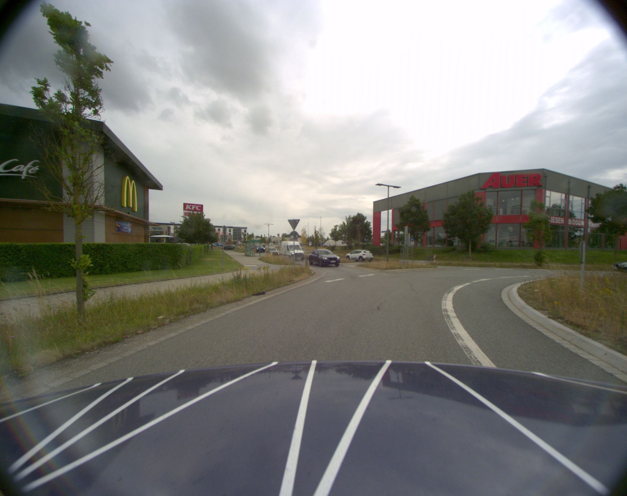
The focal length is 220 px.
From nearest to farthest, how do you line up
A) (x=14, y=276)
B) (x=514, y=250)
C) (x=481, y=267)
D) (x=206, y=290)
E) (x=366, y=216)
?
(x=206, y=290) → (x=14, y=276) → (x=481, y=267) → (x=514, y=250) → (x=366, y=216)

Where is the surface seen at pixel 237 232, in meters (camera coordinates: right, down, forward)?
(-22.85, -5.30, 64.84)

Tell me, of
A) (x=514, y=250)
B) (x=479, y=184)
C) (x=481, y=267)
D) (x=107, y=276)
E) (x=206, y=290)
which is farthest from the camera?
(x=479, y=184)

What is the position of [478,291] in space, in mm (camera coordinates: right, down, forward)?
(6101, 1527, 8197)

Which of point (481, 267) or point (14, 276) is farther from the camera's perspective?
point (481, 267)

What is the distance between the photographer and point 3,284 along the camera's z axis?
28.6ft

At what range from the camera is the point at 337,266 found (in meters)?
21.5

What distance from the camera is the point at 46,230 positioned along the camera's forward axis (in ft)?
46.9

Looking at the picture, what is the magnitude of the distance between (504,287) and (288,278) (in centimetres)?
958

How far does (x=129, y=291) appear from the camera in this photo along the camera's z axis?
805cm

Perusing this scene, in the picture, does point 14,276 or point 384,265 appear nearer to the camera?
point 14,276

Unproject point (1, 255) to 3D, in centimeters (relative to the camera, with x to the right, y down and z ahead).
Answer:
(-1209, 21, 850)

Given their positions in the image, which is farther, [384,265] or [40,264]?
[384,265]

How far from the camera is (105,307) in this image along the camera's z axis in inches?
208

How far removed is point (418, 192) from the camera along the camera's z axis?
40.8 meters

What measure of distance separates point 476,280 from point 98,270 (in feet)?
61.9

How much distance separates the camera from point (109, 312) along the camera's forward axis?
4484mm

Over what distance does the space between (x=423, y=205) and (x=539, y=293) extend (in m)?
29.8

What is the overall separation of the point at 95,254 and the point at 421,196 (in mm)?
43515

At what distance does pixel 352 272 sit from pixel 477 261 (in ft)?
62.1

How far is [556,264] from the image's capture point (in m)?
20.0

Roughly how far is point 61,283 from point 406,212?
117 feet

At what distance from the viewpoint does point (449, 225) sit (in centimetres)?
2809
